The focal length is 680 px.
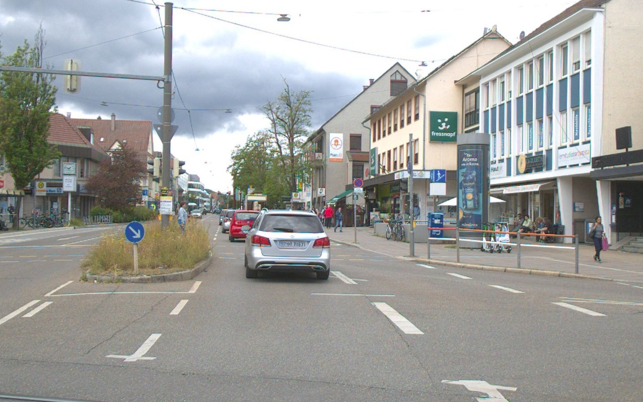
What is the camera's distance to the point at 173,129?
22430mm

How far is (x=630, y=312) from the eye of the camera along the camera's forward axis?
10.3 meters

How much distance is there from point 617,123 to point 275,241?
71.2ft

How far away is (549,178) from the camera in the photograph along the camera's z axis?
34.7 meters

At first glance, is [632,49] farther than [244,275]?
Yes

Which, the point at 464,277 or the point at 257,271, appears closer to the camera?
the point at 257,271

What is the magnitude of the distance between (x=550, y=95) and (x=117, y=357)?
31.4 metres

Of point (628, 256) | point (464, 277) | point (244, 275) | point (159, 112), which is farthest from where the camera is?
point (628, 256)

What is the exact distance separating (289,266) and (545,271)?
7887mm

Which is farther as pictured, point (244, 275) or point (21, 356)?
point (244, 275)

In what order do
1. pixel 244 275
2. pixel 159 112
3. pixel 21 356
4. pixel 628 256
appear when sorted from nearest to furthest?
pixel 21 356
pixel 244 275
pixel 159 112
pixel 628 256

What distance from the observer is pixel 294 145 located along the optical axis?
73619mm

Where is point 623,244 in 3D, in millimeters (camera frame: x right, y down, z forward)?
(12750, 1765, 28399)

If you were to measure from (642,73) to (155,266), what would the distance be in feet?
80.5

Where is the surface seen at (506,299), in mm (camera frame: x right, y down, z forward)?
(3125, 1585, 11409)

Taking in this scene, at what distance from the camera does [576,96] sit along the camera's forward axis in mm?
31620

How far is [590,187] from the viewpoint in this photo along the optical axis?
109ft

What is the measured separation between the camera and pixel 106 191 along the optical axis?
7353cm

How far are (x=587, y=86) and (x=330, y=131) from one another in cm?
4596

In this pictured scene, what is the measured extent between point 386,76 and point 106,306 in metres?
68.9

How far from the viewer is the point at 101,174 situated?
75148 millimetres

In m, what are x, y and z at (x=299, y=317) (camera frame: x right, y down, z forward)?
(-0.29, 1.49, 9.08)

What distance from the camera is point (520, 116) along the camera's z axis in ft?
124
